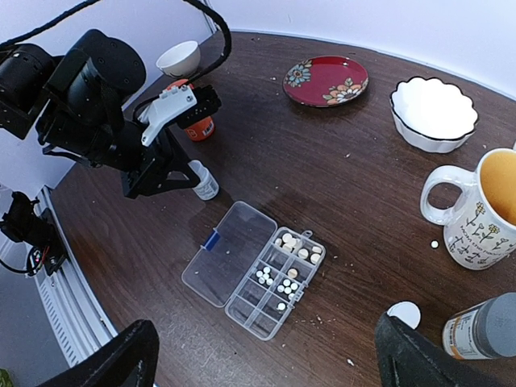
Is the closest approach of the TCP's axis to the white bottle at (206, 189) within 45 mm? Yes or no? No
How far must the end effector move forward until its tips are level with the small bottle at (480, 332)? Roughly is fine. 26 mm
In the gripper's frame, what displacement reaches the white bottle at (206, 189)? 81 mm left, then 65 mm down, then 289 mm forward
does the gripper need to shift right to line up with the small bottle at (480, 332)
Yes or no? Yes
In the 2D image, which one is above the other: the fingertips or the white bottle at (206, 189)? The white bottle at (206, 189)
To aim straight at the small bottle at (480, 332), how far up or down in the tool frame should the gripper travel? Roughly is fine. 70 mm down
